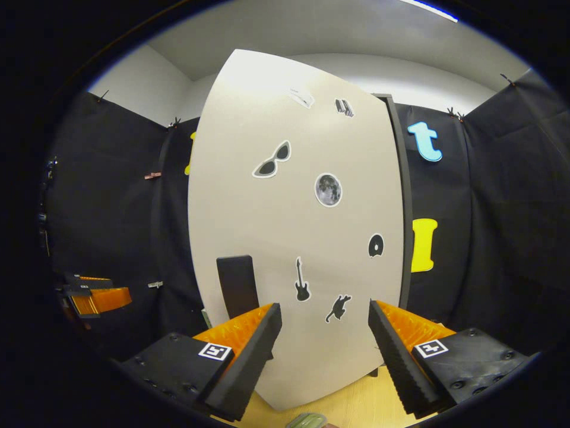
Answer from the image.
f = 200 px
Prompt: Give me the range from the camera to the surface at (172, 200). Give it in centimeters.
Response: 80.6

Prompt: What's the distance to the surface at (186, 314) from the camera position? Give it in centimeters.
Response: 83.1

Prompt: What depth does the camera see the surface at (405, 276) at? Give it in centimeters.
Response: 30.4

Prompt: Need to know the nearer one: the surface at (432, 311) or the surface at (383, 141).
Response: surface at (383, 141)

